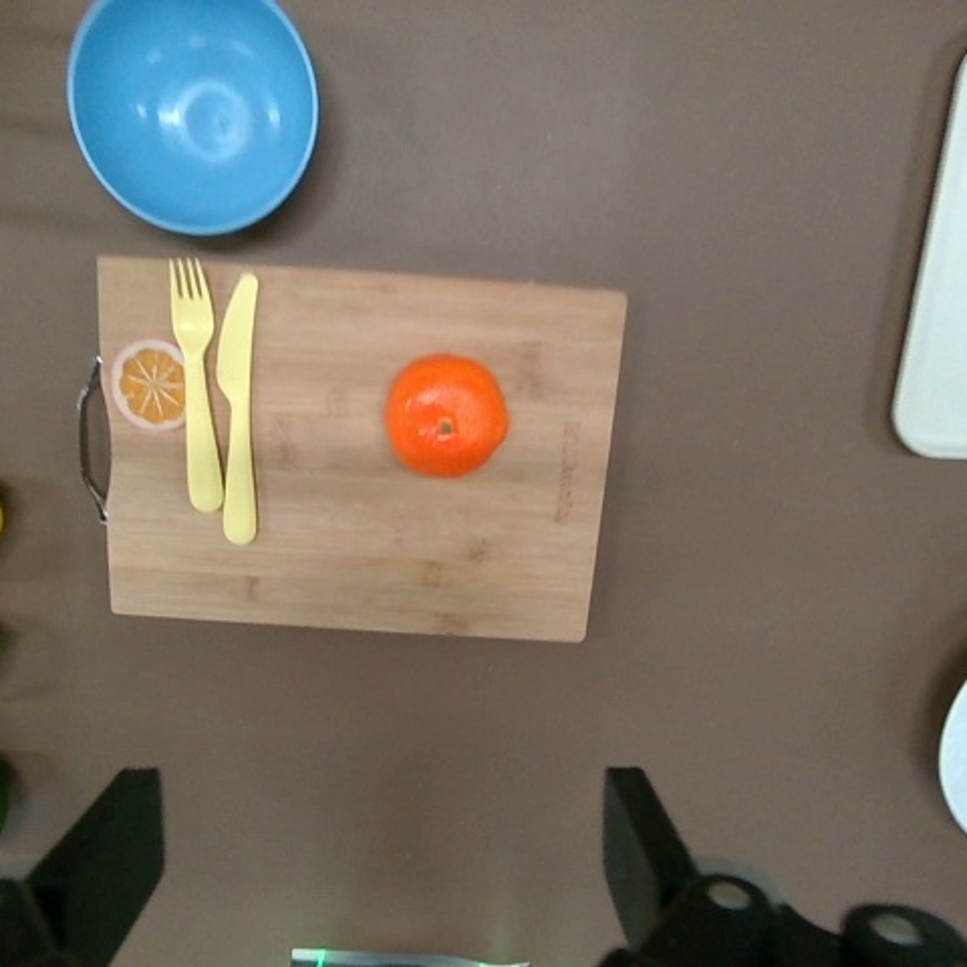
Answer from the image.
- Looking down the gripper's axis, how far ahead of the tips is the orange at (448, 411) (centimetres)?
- 29.1 cm.
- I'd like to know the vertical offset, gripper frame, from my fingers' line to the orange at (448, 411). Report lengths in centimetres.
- Up 8.3 cm.
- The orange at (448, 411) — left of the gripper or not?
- No.
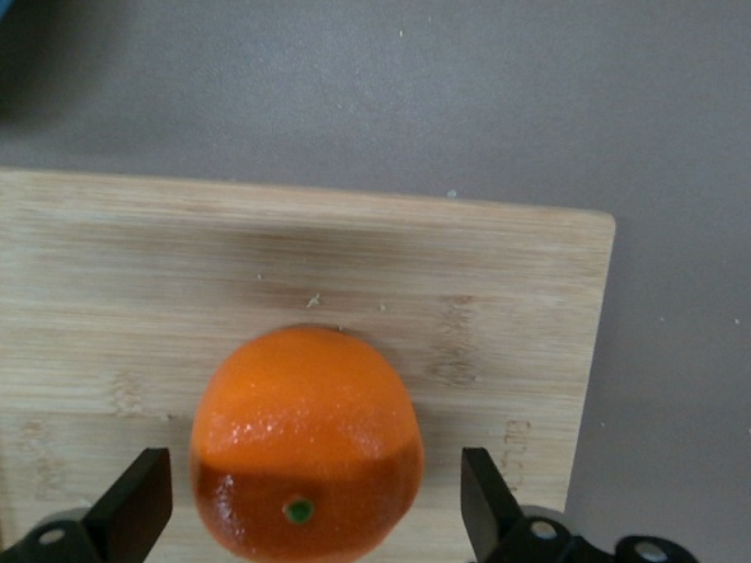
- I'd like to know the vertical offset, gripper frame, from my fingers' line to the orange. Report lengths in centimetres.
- Up 1.6 cm.
